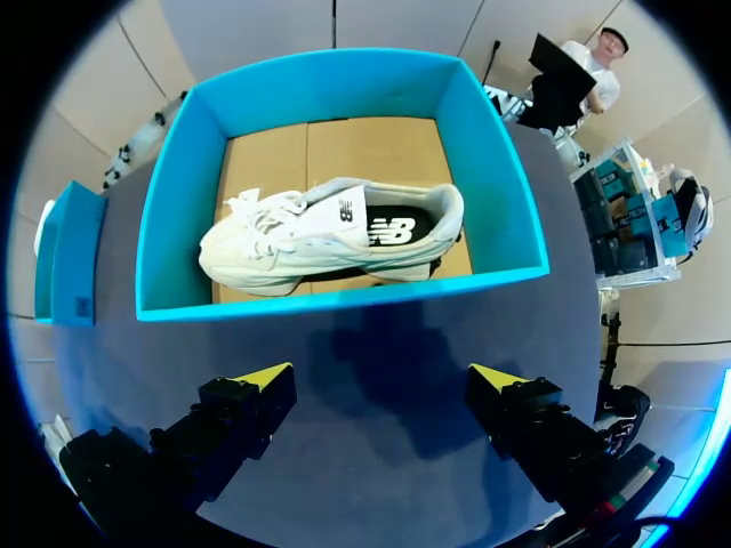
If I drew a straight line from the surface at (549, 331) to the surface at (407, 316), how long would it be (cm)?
24.7 cm
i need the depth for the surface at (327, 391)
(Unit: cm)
27.2 cm
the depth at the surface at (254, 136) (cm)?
29.7 cm
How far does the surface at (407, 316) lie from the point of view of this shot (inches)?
11.6 in
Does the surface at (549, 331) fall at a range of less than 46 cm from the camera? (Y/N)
Y
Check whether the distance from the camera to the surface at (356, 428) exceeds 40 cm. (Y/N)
N
